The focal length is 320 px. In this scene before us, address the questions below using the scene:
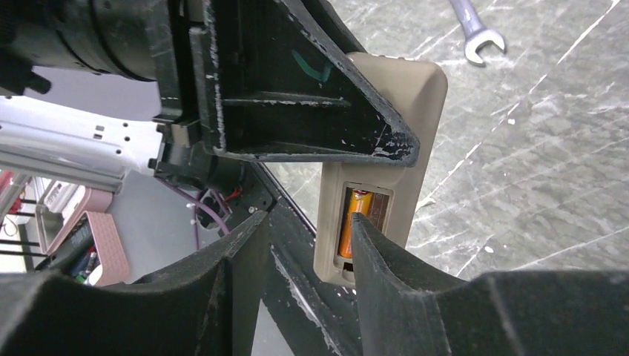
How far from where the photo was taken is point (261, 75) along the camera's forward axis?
5.04 inches

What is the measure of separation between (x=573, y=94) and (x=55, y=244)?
0.94m

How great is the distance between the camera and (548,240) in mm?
309

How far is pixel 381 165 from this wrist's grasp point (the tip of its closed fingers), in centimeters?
4.1

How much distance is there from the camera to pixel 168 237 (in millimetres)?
587

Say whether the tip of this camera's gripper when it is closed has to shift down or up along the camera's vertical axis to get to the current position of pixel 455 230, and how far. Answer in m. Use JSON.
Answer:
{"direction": "down", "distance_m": 0.041}

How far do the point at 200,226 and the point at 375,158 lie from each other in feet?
1.58

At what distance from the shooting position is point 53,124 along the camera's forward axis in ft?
1.18

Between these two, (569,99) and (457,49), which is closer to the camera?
(569,99)

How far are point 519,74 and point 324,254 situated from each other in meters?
0.33

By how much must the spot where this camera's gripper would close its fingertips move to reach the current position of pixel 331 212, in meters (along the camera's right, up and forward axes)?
(0.012, 0.001, 0.014)

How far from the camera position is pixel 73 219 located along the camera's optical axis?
68.0 cm

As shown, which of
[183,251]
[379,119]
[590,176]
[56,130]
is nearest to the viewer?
[379,119]

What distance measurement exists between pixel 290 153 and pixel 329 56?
4.2 cm

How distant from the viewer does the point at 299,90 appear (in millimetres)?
127

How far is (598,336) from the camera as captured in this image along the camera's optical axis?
0.03m

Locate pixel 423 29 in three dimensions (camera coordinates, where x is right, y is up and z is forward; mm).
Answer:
(140, 201, 436)

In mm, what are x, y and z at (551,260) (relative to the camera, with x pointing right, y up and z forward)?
(221, -80, 304)

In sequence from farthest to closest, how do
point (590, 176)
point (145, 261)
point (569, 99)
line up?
point (145, 261) → point (569, 99) → point (590, 176)

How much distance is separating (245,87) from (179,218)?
1.706 feet

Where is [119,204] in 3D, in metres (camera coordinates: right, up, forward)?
(-0.439, -0.061, 0.699)

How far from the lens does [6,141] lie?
35.4 cm

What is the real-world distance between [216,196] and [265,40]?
416 millimetres

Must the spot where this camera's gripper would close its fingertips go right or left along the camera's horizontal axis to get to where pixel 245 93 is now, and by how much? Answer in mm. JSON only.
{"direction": "left", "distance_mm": 24}

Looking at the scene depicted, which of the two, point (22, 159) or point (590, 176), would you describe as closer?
point (590, 176)

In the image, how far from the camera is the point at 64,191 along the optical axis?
761mm

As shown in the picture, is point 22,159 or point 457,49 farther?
point 22,159
